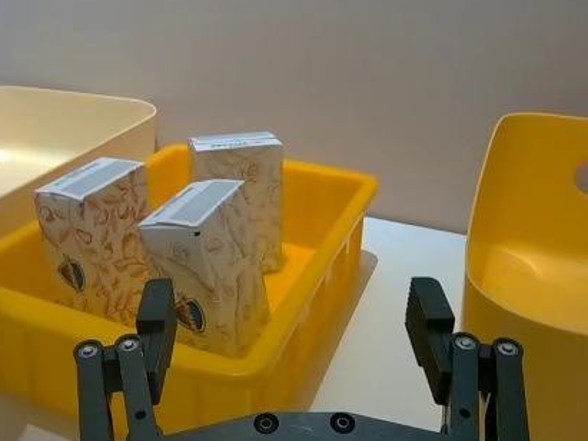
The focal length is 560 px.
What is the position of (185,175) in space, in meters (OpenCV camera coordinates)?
(-0.092, -0.039, 0.471)

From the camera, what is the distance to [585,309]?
0.418 m

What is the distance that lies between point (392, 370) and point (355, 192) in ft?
0.441

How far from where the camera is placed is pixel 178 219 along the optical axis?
0.270 meters

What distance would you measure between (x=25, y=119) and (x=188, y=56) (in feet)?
0.711

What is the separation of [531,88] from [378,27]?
0.130m

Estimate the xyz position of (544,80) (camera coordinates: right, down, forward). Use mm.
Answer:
(194, -109, 442)

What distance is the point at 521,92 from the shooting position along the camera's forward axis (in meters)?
0.451

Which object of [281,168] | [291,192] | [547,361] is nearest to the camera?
[547,361]

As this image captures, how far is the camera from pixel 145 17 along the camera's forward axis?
52.9 centimetres

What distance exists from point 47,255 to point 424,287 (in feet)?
0.759

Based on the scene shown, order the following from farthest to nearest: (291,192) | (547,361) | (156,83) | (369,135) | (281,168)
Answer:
1. (156,83)
2. (369,135)
3. (291,192)
4. (281,168)
5. (547,361)

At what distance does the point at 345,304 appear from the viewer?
405 millimetres

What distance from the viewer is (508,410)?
0.138m

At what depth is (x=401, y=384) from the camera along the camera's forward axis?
0.342 metres

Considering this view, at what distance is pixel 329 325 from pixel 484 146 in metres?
0.213

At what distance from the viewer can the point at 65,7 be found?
555mm

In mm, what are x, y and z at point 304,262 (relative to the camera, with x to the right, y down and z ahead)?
(7, 32, 439)

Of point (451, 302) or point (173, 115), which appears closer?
point (451, 302)

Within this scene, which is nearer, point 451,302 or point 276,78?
point 451,302

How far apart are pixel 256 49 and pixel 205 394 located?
13.75 inches

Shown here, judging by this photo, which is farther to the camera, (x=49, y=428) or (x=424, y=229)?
(x=424, y=229)

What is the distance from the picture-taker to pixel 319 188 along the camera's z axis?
0.436 meters
